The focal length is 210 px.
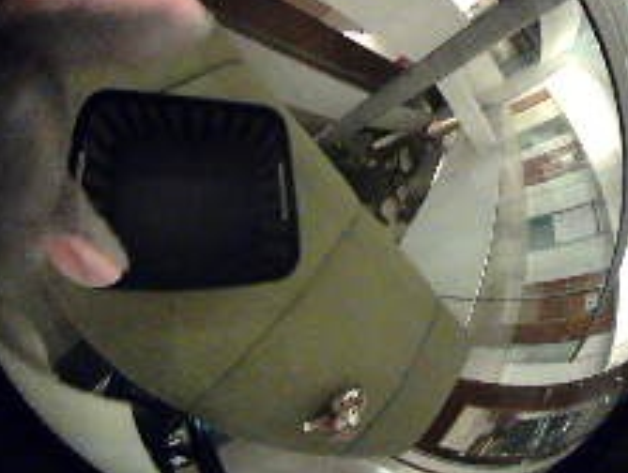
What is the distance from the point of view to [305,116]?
4.54 meters

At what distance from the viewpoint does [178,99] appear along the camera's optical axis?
10.17 inches

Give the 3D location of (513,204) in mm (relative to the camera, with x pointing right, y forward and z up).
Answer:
(2962, 2395, 199)

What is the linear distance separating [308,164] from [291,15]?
4.34 m

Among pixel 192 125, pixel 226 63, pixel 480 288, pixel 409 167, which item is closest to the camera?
pixel 192 125

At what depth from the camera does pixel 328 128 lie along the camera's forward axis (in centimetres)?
503.2

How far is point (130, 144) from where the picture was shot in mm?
323

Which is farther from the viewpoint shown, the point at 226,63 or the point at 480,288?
the point at 480,288

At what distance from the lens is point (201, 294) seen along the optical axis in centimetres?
41.7

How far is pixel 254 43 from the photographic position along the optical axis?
2.73 metres

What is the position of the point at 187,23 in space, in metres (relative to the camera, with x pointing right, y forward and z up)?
(-0.389, 0.335, 0.554)

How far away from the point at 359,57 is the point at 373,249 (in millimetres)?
5077

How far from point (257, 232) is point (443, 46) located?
15.666ft

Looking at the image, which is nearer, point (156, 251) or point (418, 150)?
point (156, 251)

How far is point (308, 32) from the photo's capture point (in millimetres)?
2885

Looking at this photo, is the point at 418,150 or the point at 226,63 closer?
the point at 226,63

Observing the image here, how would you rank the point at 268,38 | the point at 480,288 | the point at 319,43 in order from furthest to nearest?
the point at 319,43 > the point at 268,38 > the point at 480,288

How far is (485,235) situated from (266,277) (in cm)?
328.3

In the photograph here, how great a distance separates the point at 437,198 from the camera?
155.57 inches

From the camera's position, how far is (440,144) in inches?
203.26

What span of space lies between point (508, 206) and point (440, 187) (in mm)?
1813

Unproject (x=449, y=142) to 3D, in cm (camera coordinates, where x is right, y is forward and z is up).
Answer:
(399.2, 503.6, 246.3)

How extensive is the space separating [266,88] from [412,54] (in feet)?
14.50
